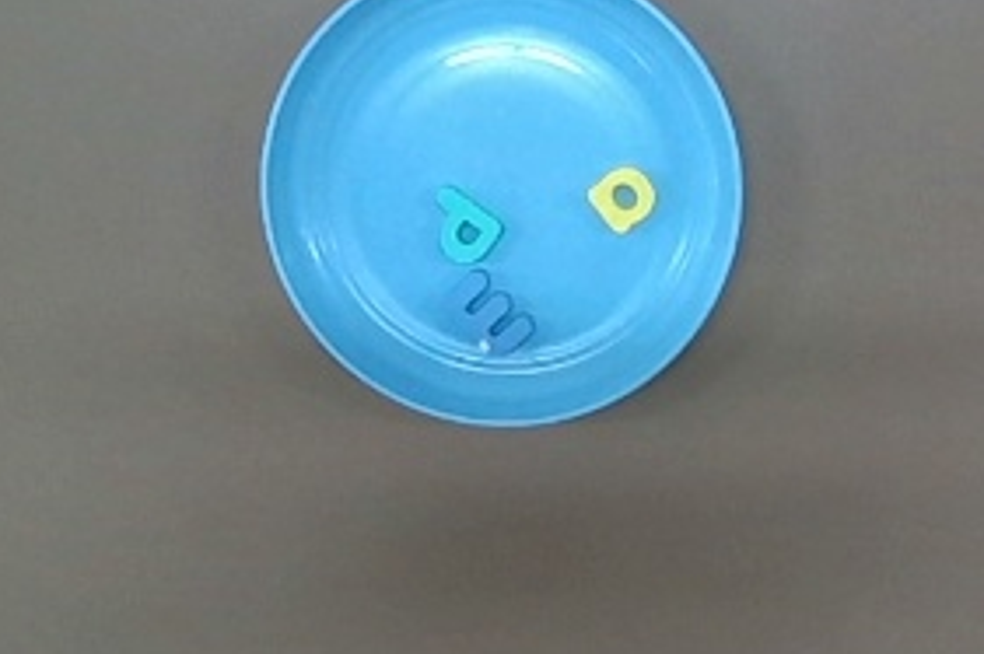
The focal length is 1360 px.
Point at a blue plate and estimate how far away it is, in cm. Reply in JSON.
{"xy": [499, 152], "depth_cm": 57.1}
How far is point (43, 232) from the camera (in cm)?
58.0
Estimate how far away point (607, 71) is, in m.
0.57
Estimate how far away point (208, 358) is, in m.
0.59
